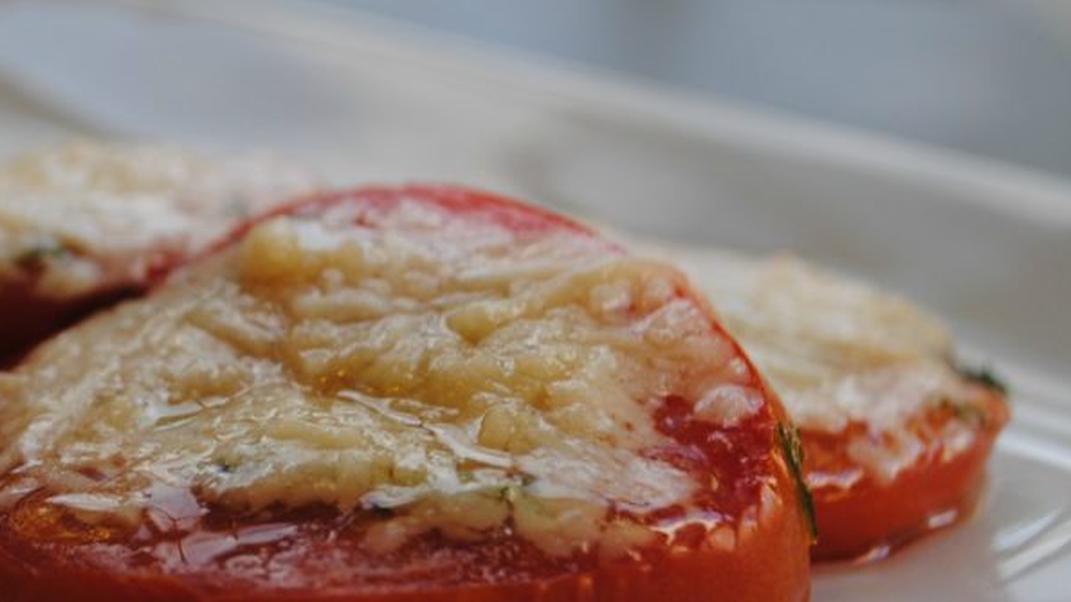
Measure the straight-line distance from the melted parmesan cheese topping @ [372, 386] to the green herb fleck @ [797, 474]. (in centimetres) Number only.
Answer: 3.6
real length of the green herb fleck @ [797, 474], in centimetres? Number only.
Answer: 1.0
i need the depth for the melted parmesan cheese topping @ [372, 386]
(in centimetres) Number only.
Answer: 24.0
